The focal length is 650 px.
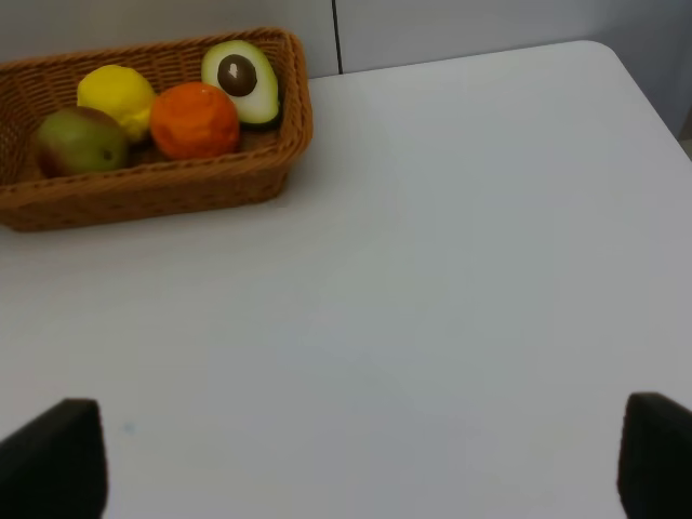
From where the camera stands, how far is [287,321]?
467 mm

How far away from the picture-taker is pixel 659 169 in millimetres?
535

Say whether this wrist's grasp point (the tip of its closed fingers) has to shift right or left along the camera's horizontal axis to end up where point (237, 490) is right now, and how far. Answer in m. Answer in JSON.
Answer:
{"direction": "left", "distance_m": 0.068}

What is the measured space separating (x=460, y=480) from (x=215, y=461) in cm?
14.7

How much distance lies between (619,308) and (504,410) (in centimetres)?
11.5

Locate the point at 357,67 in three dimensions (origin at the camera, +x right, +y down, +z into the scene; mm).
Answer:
(13, -200, 664)

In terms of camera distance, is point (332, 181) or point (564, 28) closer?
point (332, 181)

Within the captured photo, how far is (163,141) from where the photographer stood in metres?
0.527

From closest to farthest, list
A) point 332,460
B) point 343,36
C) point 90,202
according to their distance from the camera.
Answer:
point 332,460 → point 90,202 → point 343,36

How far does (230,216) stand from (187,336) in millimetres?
122

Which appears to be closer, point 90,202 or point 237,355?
point 237,355

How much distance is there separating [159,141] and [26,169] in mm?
145

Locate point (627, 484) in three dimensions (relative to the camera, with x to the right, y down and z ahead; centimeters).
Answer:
(5.1, 4.0, 12.0)

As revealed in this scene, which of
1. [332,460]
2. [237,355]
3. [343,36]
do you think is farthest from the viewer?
[343,36]

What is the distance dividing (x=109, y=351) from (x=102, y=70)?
23.6cm

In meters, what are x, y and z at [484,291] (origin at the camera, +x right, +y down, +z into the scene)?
(0.101, 0.019, 0.468)

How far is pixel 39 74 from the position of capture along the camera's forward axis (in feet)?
1.980

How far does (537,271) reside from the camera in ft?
1.558

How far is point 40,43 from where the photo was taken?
611 millimetres

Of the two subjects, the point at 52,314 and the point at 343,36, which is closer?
the point at 52,314

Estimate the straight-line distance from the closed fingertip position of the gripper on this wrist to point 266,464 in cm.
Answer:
29.6

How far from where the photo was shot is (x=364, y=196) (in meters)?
0.547

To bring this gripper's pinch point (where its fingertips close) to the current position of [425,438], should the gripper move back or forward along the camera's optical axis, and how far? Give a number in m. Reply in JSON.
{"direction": "forward", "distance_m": 0.278}

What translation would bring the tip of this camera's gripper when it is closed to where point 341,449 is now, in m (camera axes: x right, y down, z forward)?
(-0.007, 0.082, 0.278)

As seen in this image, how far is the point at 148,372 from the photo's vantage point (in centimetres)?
44.9

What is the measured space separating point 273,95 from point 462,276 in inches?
9.32

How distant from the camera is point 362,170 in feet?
1.867
